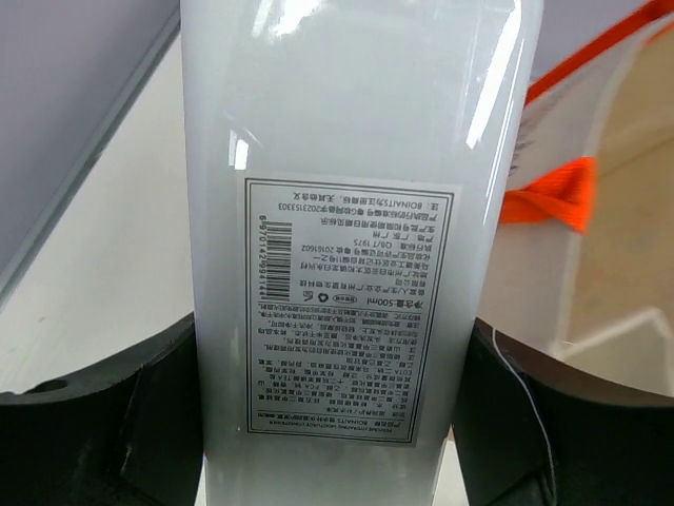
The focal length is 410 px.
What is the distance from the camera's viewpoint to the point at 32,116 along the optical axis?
325 millimetres

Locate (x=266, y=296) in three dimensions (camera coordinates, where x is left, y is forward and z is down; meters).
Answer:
(0.016, 0.094, 0.009)

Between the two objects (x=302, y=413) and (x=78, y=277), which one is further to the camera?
(x=78, y=277)

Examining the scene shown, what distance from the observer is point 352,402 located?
0.103m

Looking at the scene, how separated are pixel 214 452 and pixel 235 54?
0.326ft

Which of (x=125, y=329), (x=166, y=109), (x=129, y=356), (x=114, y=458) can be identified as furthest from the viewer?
(x=166, y=109)

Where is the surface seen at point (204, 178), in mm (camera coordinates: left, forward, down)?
(28, 86, -16)

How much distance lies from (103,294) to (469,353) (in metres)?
0.341

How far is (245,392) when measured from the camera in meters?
0.103

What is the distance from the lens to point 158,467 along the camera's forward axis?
3.51 inches

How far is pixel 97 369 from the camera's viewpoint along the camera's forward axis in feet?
0.278

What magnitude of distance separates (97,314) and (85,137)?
0.176 metres

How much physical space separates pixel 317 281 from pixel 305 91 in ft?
0.131

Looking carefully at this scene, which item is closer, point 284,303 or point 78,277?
point 284,303

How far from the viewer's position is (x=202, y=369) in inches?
4.09

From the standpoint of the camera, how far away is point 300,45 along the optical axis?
0.077 m

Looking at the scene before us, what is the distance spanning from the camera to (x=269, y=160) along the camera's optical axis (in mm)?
84

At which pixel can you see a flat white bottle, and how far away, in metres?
(359, 211), 0.087 metres
